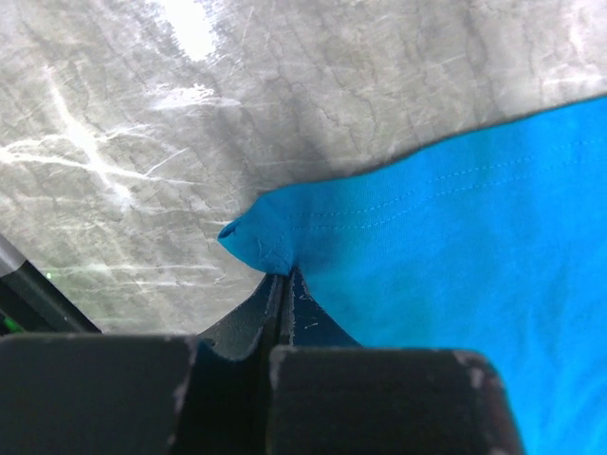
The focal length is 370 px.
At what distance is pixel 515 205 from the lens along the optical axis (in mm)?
135

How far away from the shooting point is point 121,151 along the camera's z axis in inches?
4.76

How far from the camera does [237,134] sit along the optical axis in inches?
4.70

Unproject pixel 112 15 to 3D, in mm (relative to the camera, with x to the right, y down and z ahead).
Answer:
(-52, -58, 100)

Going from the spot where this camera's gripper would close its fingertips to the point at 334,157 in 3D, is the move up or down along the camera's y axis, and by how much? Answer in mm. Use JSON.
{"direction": "up", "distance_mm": 42}

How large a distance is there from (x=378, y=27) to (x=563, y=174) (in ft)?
0.273

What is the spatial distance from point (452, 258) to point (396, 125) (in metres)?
0.060

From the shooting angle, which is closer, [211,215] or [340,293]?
[211,215]

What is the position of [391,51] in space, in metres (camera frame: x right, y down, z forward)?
(0.026, -0.052, 0.108)

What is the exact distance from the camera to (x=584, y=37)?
10.8 cm

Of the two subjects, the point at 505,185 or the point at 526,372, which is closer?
the point at 505,185

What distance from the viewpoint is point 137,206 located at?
132 mm

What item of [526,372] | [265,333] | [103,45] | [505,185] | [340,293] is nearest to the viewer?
[265,333]

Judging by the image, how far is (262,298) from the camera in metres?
0.107

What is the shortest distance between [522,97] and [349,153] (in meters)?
0.057

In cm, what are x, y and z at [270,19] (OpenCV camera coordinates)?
(-0.9, -5.8, 10.2)

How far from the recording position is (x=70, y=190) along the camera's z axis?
0.128 metres

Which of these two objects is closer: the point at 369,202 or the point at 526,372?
the point at 369,202

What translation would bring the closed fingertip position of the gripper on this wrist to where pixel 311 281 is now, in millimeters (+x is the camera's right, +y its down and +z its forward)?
(10, 3, 3)

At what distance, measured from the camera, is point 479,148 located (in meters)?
0.124

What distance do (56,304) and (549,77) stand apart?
0.659ft

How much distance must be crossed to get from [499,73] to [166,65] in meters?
0.100

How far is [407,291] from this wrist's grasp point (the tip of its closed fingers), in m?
0.052

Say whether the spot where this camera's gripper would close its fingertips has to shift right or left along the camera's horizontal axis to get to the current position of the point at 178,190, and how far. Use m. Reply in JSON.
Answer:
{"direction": "left", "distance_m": 0.037}

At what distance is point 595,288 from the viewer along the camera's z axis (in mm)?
157

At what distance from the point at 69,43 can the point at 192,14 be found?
0.118 ft

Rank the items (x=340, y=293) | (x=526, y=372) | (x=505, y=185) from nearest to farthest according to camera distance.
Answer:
1. (x=505, y=185)
2. (x=340, y=293)
3. (x=526, y=372)
